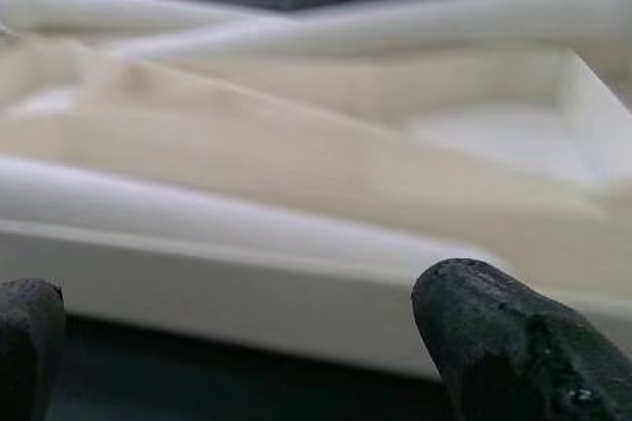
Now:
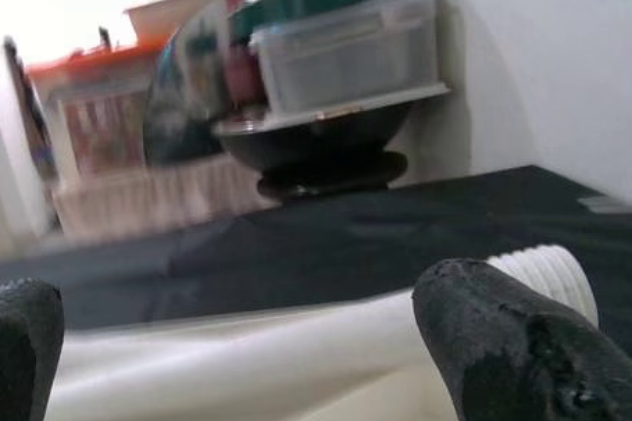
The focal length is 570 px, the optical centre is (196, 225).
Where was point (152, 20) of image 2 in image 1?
out of view
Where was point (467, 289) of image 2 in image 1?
on the gripper
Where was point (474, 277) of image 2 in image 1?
on the gripper
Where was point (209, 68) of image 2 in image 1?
out of view
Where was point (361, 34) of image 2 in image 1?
out of view
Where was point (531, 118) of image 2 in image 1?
out of view
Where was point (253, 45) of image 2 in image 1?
out of view
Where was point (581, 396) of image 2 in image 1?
on the gripper
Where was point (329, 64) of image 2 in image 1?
out of view
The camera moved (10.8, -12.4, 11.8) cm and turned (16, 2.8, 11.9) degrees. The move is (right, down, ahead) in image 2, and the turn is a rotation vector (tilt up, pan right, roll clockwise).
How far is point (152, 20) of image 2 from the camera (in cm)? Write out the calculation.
In image 1: out of view, so can't triangulate
Depth ≈ 130.9 cm
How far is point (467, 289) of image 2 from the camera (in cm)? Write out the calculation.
In image 1: it moves with the camera, so can't triangulate
Depth ≈ 8.7 cm
